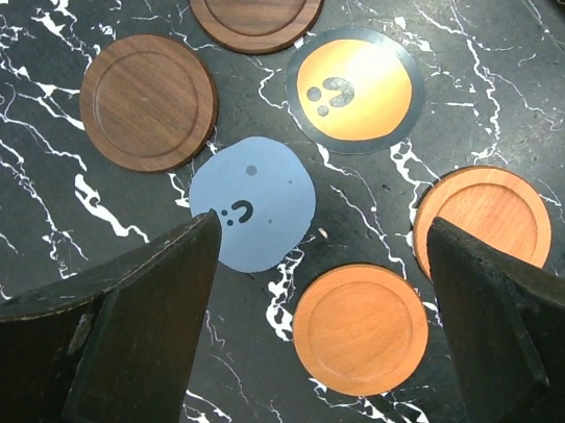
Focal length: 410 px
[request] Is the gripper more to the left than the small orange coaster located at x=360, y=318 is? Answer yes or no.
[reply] Yes
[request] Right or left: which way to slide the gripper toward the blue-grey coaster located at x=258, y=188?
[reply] Left
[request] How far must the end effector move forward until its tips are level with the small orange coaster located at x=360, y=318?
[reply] About 2.1 centimetres
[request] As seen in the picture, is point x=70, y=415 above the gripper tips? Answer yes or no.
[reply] No
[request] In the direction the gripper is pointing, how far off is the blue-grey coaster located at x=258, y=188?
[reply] About 8.6 centimetres
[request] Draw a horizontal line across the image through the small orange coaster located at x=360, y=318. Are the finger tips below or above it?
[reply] Above
